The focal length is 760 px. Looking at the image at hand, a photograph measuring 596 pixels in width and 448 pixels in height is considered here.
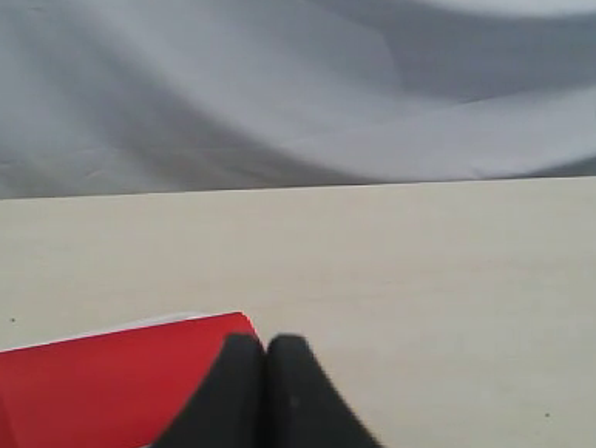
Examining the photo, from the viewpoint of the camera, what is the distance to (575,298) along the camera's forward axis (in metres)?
0.565

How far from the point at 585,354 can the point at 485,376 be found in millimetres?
72

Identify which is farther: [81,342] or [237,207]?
[237,207]

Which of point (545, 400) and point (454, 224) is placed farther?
point (454, 224)

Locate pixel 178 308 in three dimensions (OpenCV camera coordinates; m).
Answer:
(-0.086, 0.061, 0.544)

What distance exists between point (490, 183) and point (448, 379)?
317 mm

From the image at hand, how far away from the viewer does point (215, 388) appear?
98mm

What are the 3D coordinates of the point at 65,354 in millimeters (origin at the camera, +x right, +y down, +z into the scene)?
(-143, 80, 462)

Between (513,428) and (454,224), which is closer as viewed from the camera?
(513,428)

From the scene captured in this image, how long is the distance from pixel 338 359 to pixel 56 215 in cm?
32.4

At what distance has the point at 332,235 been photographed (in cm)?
64.9

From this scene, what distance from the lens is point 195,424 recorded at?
0.289 feet

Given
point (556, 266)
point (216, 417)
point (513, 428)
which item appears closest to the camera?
point (216, 417)

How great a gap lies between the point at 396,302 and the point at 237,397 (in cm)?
47.1

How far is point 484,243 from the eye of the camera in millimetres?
639

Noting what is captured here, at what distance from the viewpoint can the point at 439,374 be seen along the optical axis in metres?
0.482

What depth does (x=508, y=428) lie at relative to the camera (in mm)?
441

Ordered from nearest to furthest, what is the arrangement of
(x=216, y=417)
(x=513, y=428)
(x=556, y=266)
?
(x=216, y=417), (x=513, y=428), (x=556, y=266)

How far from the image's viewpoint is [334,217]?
683 millimetres

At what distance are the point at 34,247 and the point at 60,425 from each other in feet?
0.812

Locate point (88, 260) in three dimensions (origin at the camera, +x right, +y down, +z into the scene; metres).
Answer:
(-0.169, 0.029, 0.605)

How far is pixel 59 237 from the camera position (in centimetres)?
64.4

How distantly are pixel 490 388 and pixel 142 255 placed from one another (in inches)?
11.38
